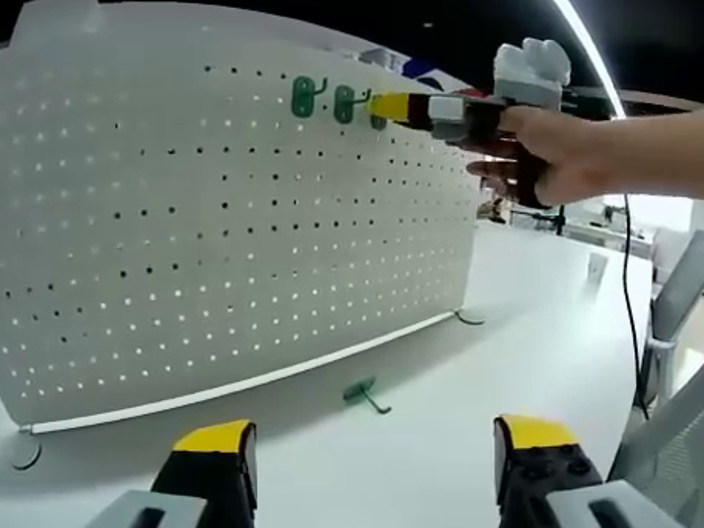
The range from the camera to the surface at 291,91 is 29.1 centimeters.
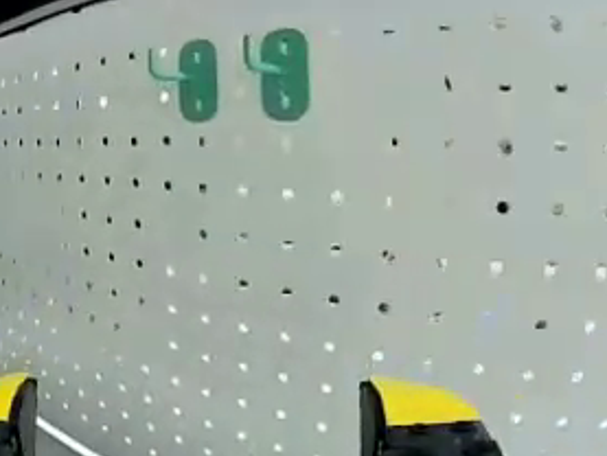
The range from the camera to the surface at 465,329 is 20.8 centimeters.
